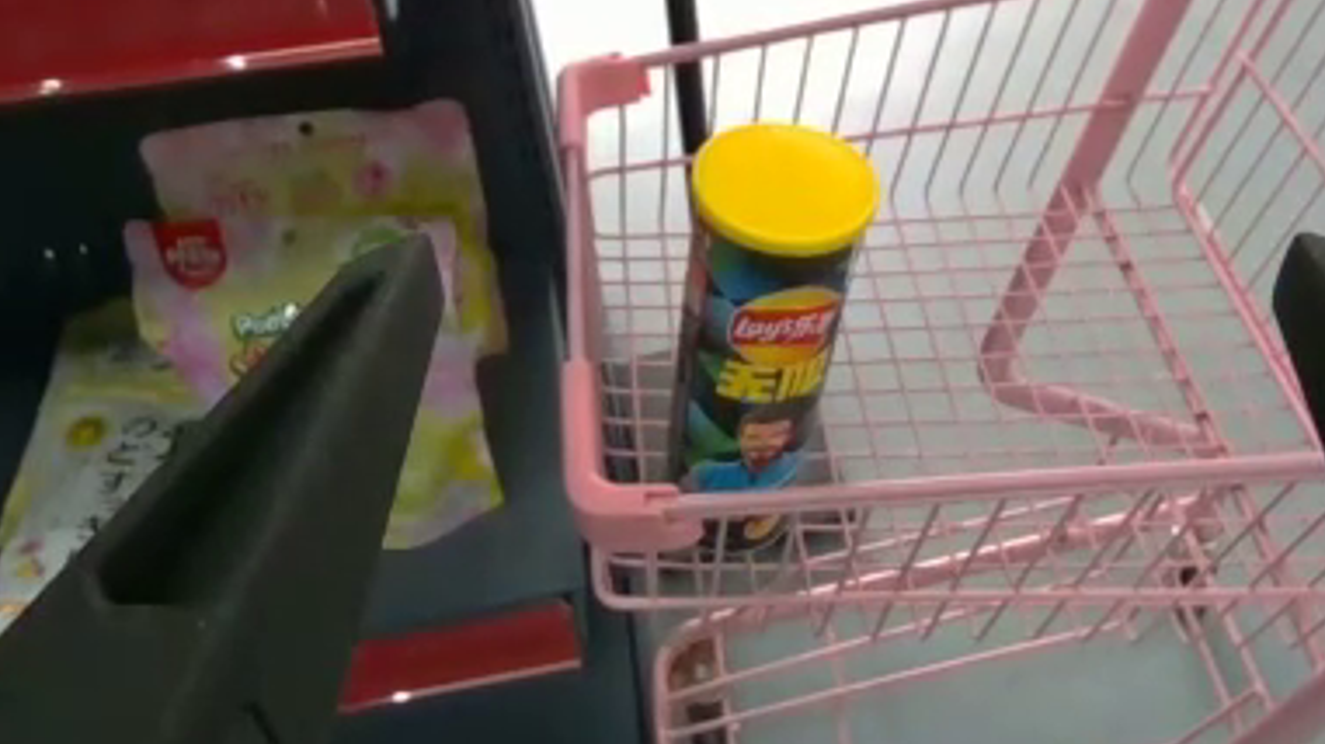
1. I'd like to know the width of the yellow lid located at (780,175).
Around 66 mm.
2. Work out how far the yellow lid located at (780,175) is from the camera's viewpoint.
Around 411 mm.
